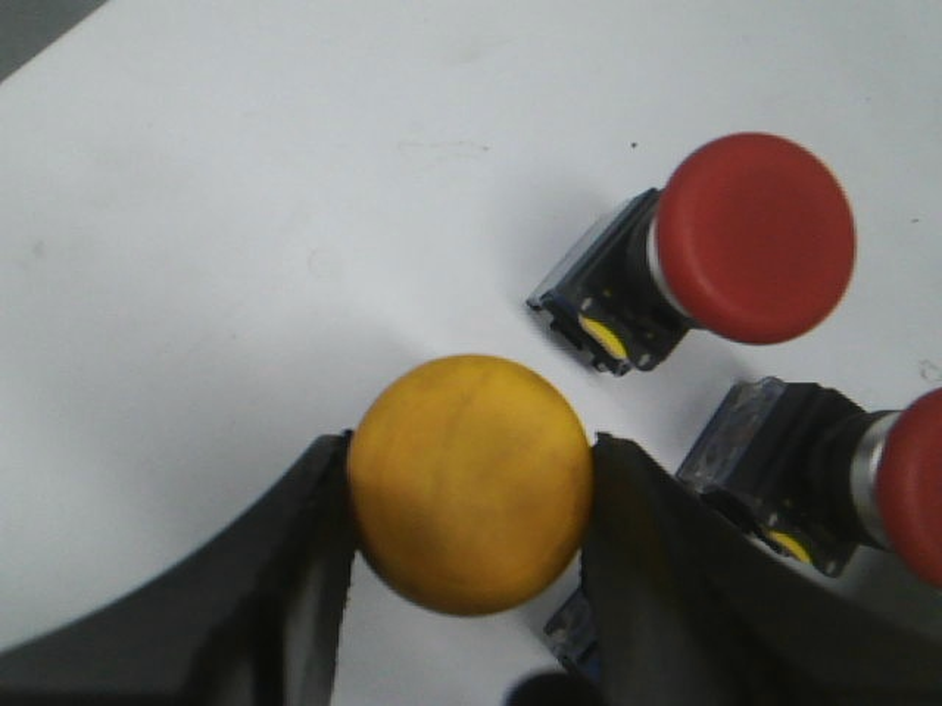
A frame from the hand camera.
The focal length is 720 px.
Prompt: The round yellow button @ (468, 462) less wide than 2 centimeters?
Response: No

